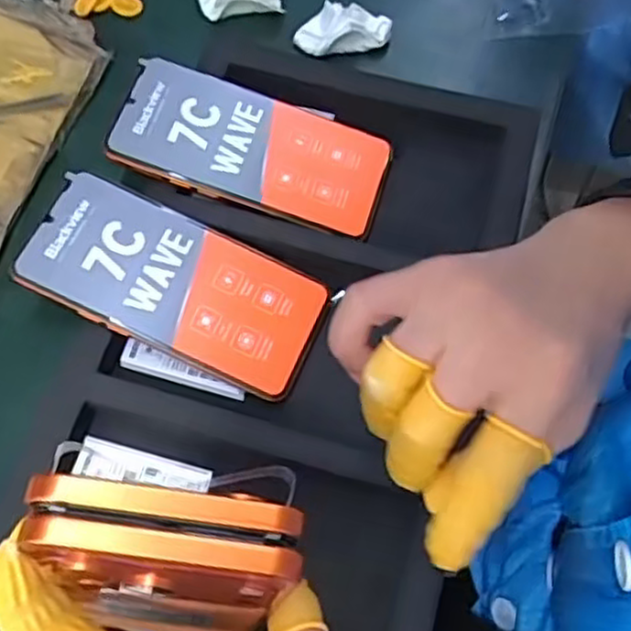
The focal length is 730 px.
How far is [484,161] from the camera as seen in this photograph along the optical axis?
1.494 ft

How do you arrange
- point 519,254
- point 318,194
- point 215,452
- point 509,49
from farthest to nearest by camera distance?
1. point 509,49
2. point 318,194
3. point 215,452
4. point 519,254

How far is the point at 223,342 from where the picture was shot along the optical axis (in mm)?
406

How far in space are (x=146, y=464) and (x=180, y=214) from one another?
0.465ft

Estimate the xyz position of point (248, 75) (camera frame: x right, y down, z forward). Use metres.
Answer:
(-0.043, -0.155, 0.468)

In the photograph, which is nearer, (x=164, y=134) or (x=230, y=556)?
(x=230, y=556)

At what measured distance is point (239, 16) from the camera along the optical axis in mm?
514

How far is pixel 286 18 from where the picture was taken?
51.6 cm

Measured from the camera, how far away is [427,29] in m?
0.506

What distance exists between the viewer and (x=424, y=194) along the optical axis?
0.457 meters

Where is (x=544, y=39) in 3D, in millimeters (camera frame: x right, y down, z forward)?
(161, -194, 502)

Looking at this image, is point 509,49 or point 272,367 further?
point 509,49

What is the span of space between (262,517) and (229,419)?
0.181 m

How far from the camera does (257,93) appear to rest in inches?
17.82

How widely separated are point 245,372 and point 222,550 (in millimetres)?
209

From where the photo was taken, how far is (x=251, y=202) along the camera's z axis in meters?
0.434

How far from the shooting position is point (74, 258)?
406 mm

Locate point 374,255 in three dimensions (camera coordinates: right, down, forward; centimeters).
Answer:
(3.4, -3.5, 42.1)

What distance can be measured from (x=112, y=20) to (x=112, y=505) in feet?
1.370

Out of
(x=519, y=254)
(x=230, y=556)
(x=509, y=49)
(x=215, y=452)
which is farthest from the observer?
(x=509, y=49)

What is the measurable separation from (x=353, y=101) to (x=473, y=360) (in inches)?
10.50

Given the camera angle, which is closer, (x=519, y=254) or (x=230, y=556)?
(x=230, y=556)

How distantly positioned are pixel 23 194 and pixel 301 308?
197 mm
